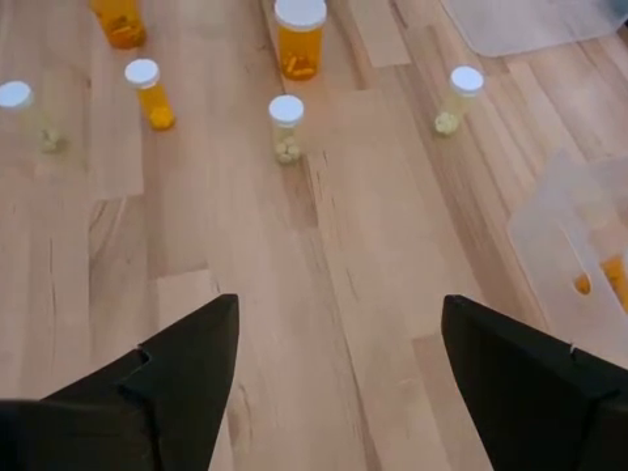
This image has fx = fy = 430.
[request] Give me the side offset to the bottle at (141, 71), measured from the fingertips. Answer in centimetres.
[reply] 14.3 cm left.
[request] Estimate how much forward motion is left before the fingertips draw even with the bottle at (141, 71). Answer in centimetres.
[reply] 26.7 cm.
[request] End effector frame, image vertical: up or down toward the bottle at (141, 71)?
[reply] Up.
